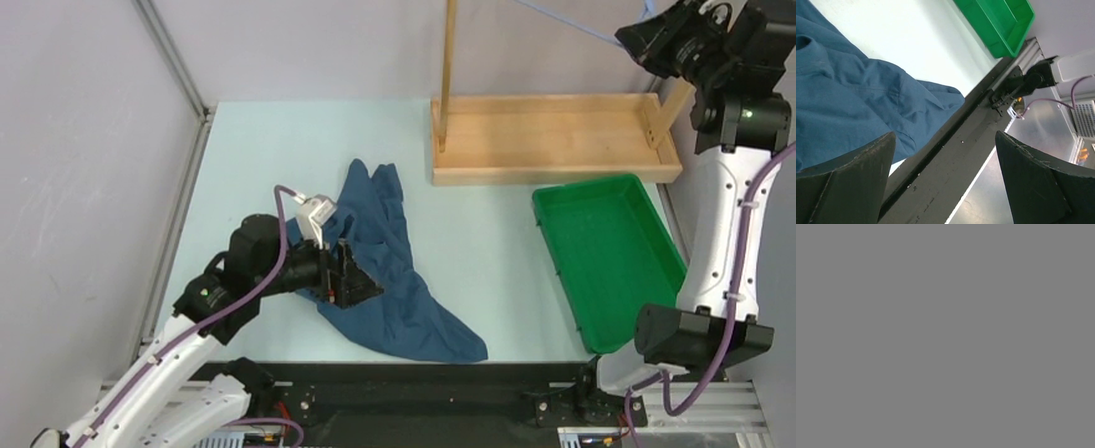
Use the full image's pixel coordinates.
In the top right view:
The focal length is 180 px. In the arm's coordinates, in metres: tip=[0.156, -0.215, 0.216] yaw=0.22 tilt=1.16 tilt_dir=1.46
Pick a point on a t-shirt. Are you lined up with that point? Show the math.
T-shirt: at (843, 93)
Spot straight below the gripper: (875, 140)
Gap right in the picture ≈ -0.060 m
Gap up in the picture ≈ 0.060 m
Picture right, in the arm's axes = (cos(yaw), sin(yaw)) = (cos(0.22), sin(0.22)) = (0.976, 0.218)
Picture up, in the arm's axes = (-sin(yaw), cos(yaw)) = (-0.218, 0.976)
Move = gap right · picture right + gap up · picture up = -0.060 · (0.976, 0.218) + 0.060 · (-0.218, 0.976) = (-0.072, 0.045) m
New position = tip + move = (0.156, -0.215) + (-0.072, 0.045) = (0.084, -0.170) m
Length of the move = √((-0.072)² + 0.045²) = 0.085 m
Lined up (within 0.02 m)? 0.085 ≥ 0.02, so no
